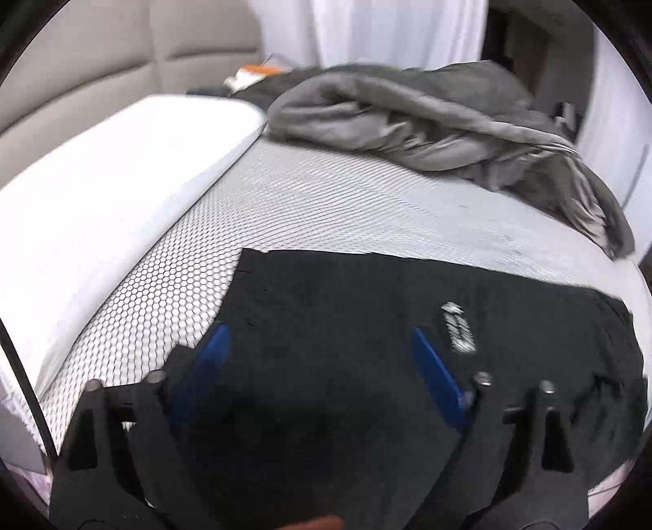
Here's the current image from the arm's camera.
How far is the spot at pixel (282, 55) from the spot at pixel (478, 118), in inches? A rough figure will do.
60 inches

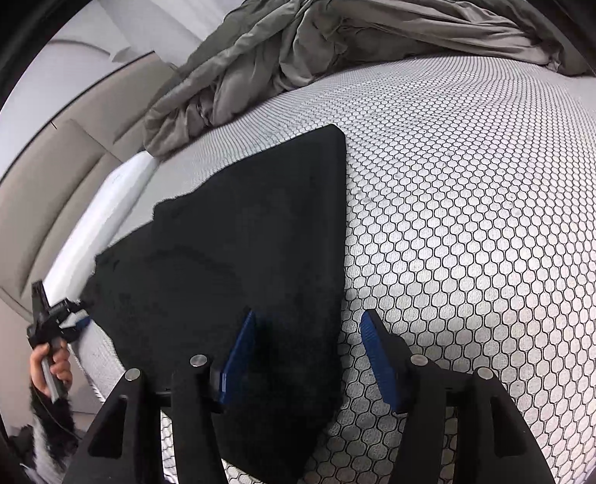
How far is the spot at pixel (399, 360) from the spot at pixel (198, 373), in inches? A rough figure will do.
3 inches

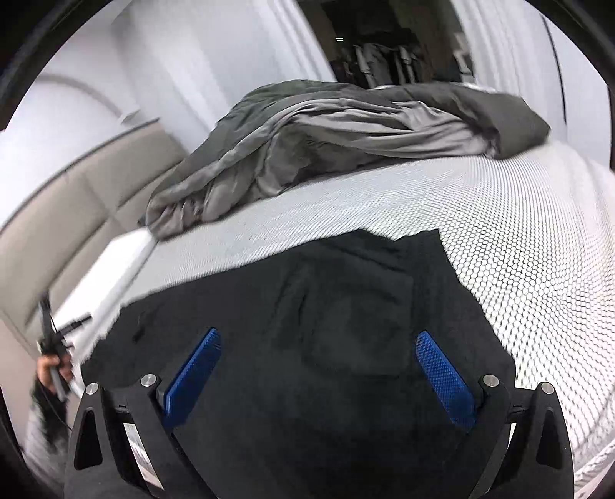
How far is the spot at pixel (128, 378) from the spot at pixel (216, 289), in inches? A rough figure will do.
10 inches

